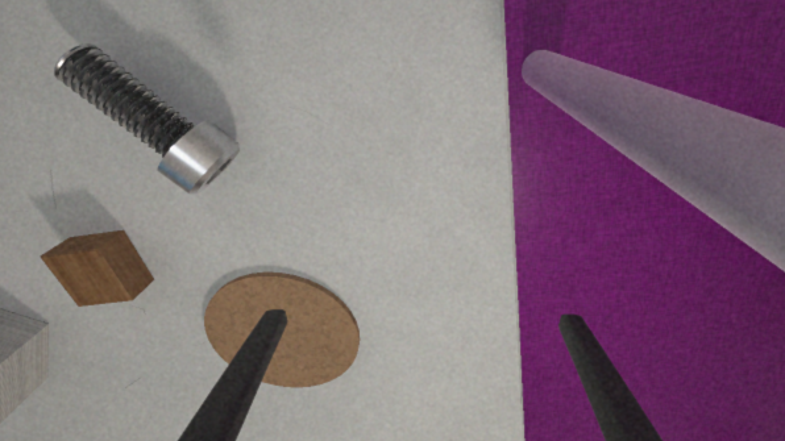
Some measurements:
Question: Find the gripper displacement, left-right and up-down in the camera view, that aligns it with the coaster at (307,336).
Answer: Left: 72 mm, down: 79 mm.

Question: Measure how far the bolt sits above or below the gripper's centerline in the wrist view.
Answer: Up: 62 mm.

Question: What is the distance that the fingertips are from the block at (99,267)?
Answer: 175 mm.

Question: Suppose you drive the end effector forward by 33 mm. Would you still come up short of the spot at (385,389)?
Answer: Yes.

